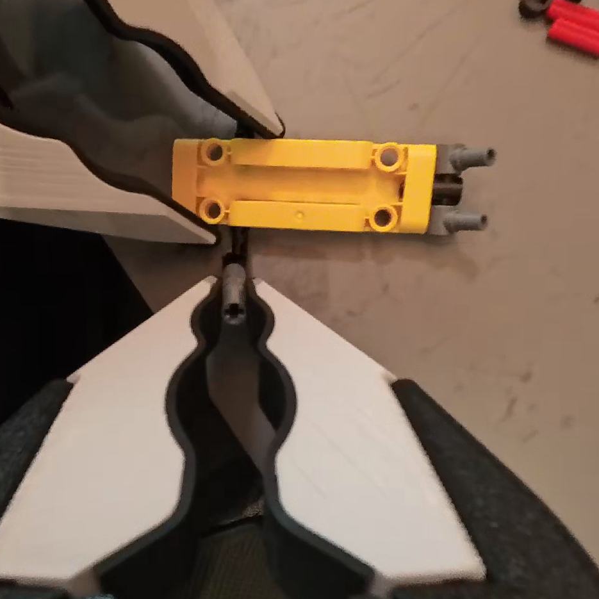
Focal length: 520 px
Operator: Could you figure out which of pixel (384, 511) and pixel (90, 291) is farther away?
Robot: Pixel (90, 291)
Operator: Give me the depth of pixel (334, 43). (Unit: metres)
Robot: 0.155 m
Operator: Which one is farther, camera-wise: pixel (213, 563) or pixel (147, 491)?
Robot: Pixel (213, 563)
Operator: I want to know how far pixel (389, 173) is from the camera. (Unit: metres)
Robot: 0.146 m
